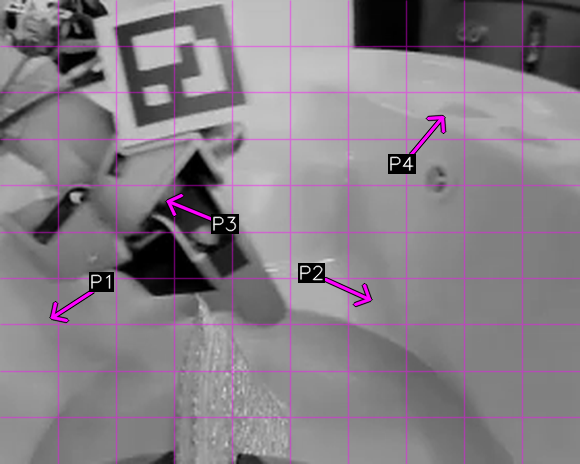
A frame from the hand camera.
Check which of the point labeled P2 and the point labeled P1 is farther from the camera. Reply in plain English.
The point labeled P2 lies farther out.
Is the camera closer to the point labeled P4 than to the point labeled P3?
no
